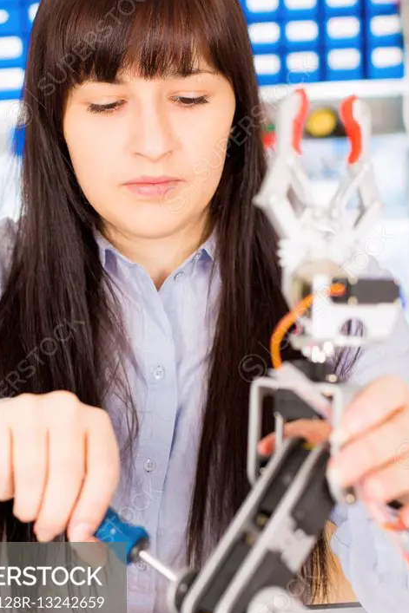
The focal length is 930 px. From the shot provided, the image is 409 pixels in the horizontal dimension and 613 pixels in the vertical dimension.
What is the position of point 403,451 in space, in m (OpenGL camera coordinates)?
(0.11, -0.08, -0.52)

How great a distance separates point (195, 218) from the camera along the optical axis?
104 cm

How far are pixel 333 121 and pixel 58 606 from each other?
5.44ft

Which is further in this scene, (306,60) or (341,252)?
(306,60)

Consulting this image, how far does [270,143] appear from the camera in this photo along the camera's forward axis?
1879 millimetres

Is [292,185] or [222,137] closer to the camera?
[292,185]

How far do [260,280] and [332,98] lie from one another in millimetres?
1383

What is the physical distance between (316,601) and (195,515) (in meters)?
0.16

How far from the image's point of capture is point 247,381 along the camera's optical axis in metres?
0.96

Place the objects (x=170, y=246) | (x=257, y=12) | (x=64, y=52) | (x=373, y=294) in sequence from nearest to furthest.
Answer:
(x=373, y=294)
(x=64, y=52)
(x=170, y=246)
(x=257, y=12)

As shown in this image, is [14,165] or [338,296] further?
[14,165]

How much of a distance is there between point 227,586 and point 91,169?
539 mm

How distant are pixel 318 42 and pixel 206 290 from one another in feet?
4.52

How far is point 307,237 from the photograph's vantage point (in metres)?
0.47

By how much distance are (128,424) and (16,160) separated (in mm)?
483

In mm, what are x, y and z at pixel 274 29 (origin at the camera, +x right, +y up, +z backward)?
(166, 654, -2214)

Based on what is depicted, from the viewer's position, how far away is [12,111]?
84.9 inches

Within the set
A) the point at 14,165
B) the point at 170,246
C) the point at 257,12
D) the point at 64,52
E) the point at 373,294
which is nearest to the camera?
the point at 373,294

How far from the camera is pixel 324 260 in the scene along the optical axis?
18.6 inches

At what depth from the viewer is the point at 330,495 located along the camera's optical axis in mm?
474

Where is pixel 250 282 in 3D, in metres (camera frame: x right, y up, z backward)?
(0.05, 0.03, -1.00)

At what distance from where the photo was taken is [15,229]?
1.08 metres

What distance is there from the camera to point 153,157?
84cm
